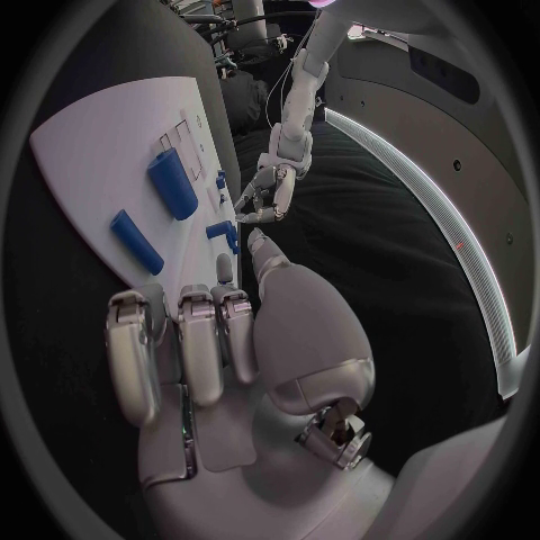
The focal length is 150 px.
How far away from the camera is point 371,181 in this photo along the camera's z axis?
3.483 feet

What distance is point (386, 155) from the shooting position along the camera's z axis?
3.982 feet

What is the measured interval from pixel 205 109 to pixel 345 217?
0.903 m

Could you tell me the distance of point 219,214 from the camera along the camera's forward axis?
0.328 metres

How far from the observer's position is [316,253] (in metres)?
0.781

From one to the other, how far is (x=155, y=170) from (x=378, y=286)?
88.1cm

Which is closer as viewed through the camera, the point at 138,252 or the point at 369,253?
the point at 138,252

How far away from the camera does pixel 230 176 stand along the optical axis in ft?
1.677

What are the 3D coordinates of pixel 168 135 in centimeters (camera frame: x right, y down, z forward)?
(-11.2, -12.0, 12.3)

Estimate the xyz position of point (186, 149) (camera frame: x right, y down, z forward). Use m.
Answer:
(-0.105, -0.124, 0.156)

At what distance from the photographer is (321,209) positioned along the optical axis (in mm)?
930

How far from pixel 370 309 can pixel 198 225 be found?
0.741 meters

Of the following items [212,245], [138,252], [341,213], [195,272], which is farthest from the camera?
[341,213]

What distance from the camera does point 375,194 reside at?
0.982m

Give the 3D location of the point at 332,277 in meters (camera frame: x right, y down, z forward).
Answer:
(0.330, 0.040, 0.709)

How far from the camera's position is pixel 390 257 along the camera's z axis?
70.8cm

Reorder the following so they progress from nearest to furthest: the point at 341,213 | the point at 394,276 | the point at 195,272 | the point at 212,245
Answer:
the point at 195,272 < the point at 212,245 < the point at 394,276 < the point at 341,213

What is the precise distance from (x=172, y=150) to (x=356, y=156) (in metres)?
1.800

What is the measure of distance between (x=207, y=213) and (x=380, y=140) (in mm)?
2111

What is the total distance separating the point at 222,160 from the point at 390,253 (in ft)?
3.150

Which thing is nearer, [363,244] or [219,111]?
[219,111]

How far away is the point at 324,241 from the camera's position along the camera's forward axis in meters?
0.814
